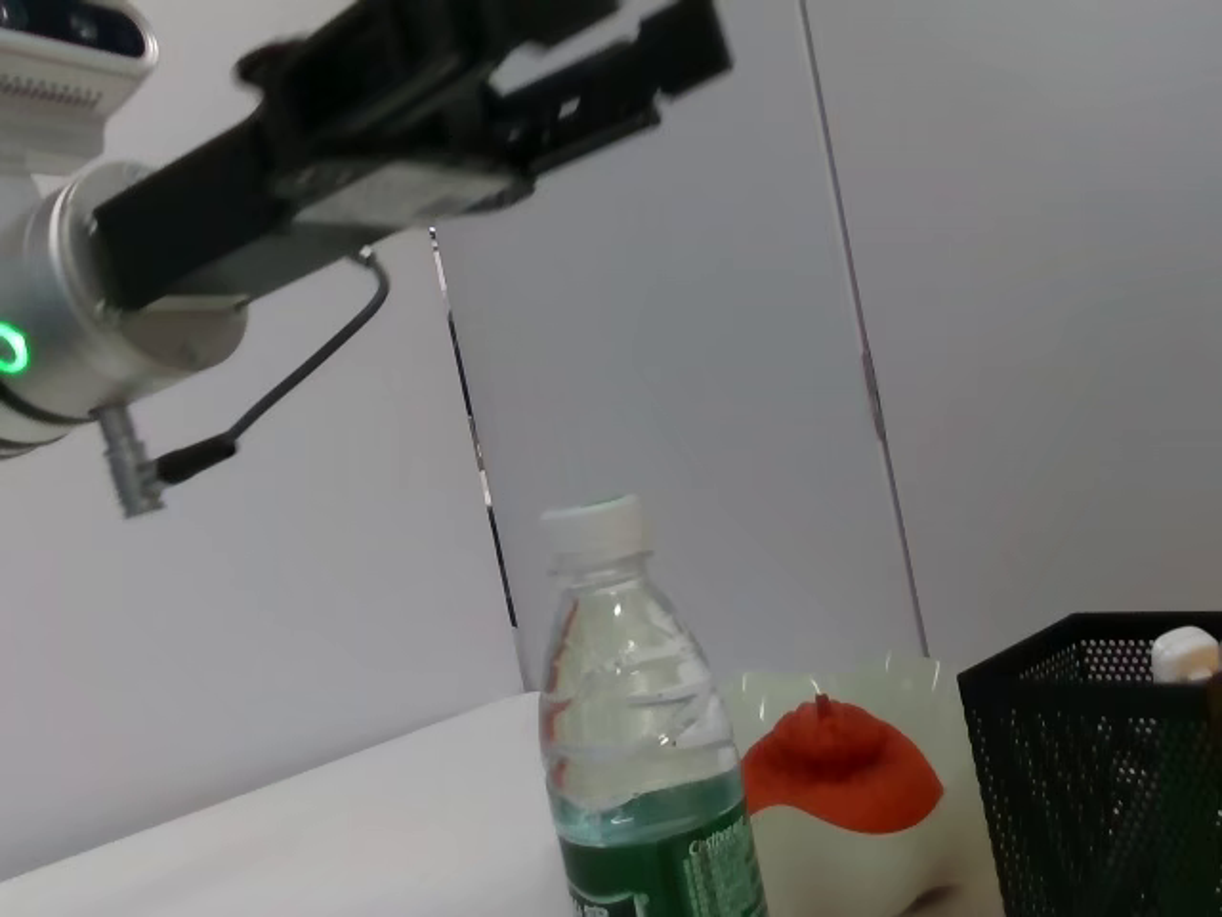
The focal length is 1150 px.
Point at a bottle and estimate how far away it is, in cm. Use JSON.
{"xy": [634, 725], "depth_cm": 33.3}
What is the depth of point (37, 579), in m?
0.75
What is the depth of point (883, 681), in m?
0.57
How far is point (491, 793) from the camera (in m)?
0.68
